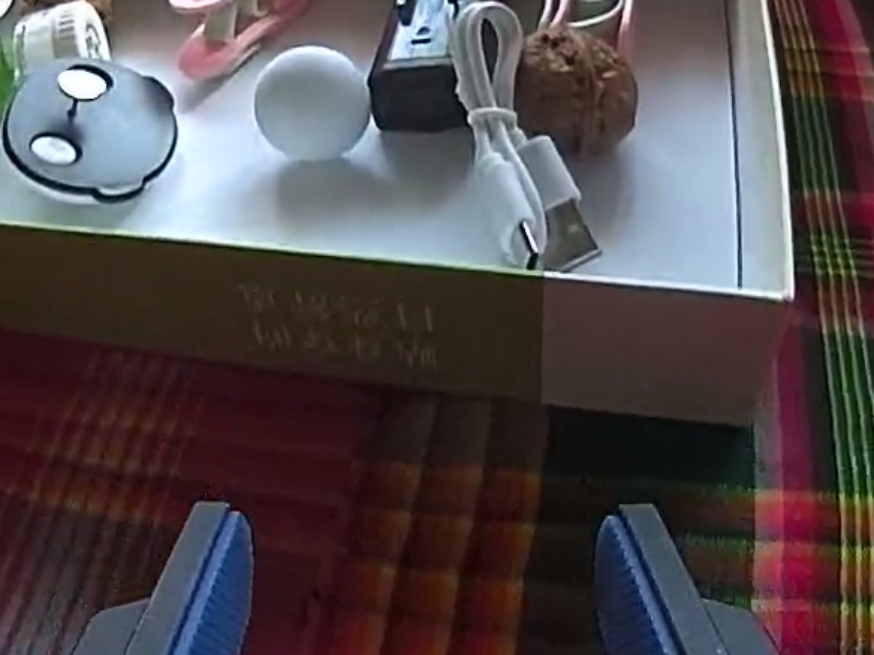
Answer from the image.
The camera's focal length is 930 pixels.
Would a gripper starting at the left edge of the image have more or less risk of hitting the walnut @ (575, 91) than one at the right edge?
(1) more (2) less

(2) less

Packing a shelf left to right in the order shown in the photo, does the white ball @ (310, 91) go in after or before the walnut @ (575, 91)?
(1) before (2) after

(1) before

